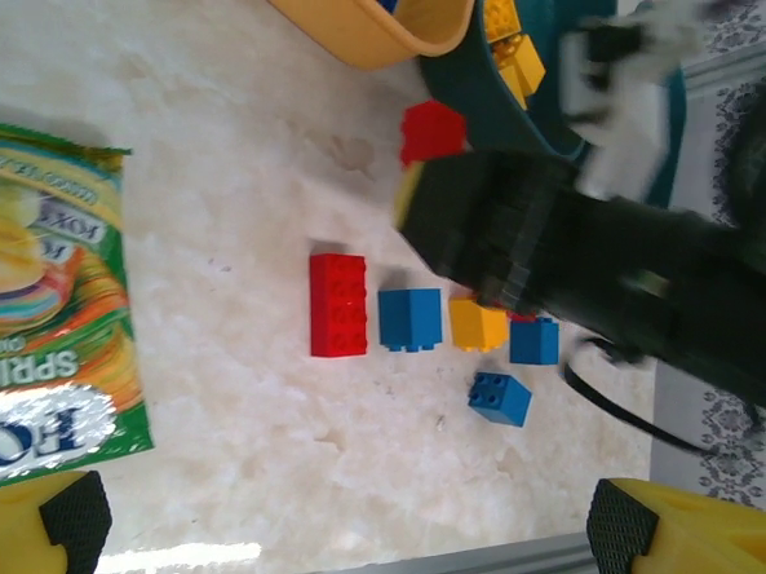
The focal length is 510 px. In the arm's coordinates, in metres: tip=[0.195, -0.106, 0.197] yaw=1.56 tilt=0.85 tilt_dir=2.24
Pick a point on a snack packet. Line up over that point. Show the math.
Snack packet: pixel (18, 427)
Going straight down, the gripper lands at: (93, 403)
Offset right in the picture ≈ -0.028 m
Offset up in the picture ≈ -0.007 m
Picture right, in the arm's axes = (cos(yaw), sin(yaw)) = (cos(1.56), sin(1.56)) = (0.011, 1.000)
Picture up, in the arm's axes = (-sin(yaw), cos(yaw)) = (-1.000, 0.011)
Move = offset right * picture right + offset up * picture up = -0.028 * (0.011, 1.000) + (-0.007) * (-1.000, 0.011) = (0.007, -0.028) m
Goal = tip + move = (0.195, -0.106) + (0.007, -0.028) = (0.202, -0.134) m
Length of the move = sqrt(0.007^2 + (-0.028)^2) = 0.029 m
Already lined up (within 0.02 m)? 0.029 >= 0.02, so no
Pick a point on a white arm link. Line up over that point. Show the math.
White arm link: pixel (611, 92)
Going straight down, the gripper lands at: (93, 403)
Offset right in the picture ≈ 0.146 m
Offset up in the picture ≈ 0.128 m
Picture right, in the arm's axes = (cos(yaw), sin(yaw)) = (cos(1.56), sin(1.56)) = (0.011, 1.000)
Picture up, in the arm's axes = (-sin(yaw), cos(yaw)) = (-1.000, 0.011)
Move = offset right * picture right + offset up * picture up = 0.146 * (0.011, 1.000) + 0.128 * (-1.000, 0.011) = (-0.126, 0.147) m
Goal = tip + move = (0.195, -0.106) + (-0.126, 0.147) = (0.069, 0.041) m
Length of the move = sqrt((-0.126)^2 + 0.147^2) = 0.194 m
Already lined up (within 0.02 m)? 0.194 >= 0.02, so no
